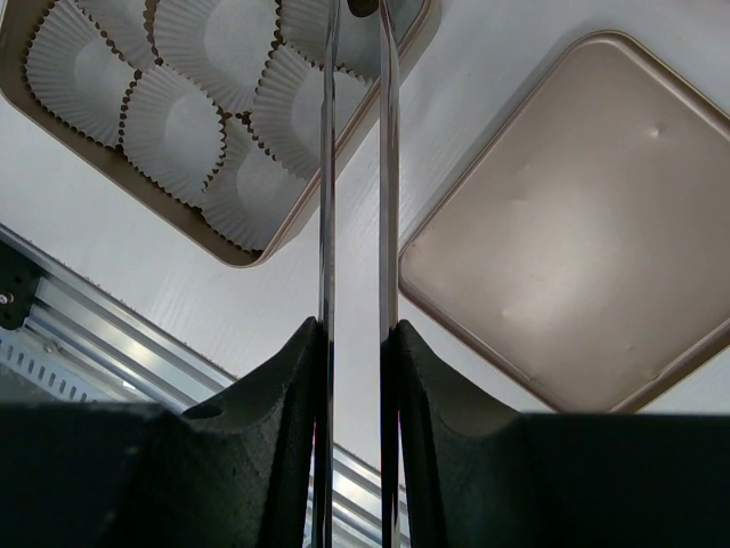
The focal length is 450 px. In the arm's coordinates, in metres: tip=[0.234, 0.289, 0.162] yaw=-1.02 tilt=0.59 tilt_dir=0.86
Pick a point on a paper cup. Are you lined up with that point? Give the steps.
Paper cup: at (76, 77)
Where the gripper would land: (408, 232)
Gap right in the image ≈ -0.214 m
Gap up in the image ≈ 0.094 m
Image right, in the arm's axes = (cos(yaw), sin(yaw)) = (cos(-1.02), sin(-1.02)) = (0.523, -0.852)
Image up, in the arm's axes = (-sin(yaw), cos(yaw)) = (0.852, 0.523)
Move = gap right × image right + gap up × image up = -0.214 × (0.523, -0.852) + 0.094 × (0.852, 0.523) = (-0.032, 0.231) m
Goal = tip + move = (0.234, 0.289) + (-0.032, 0.231) = (0.202, 0.520) m
Length of the move = √((-0.032)² + 0.231²) = 0.233 m
Lined up (within 0.02 m)? 0.233 ≥ 0.02, so no
